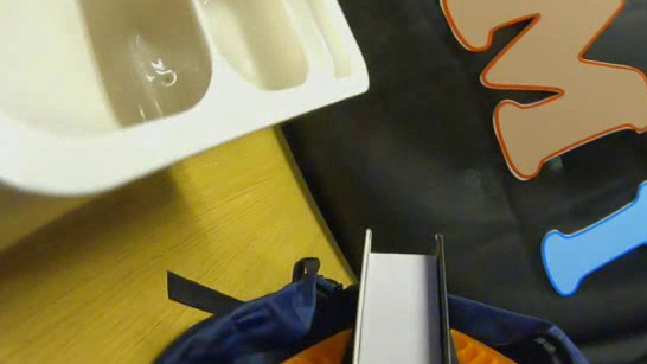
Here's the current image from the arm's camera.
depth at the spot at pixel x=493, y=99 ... 50.3 cm
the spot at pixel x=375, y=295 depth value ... 14.5 cm
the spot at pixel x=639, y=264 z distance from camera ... 52.3 cm
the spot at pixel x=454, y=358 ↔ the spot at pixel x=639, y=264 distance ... 69.7 cm
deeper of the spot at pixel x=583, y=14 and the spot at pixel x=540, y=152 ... the spot at pixel x=540, y=152
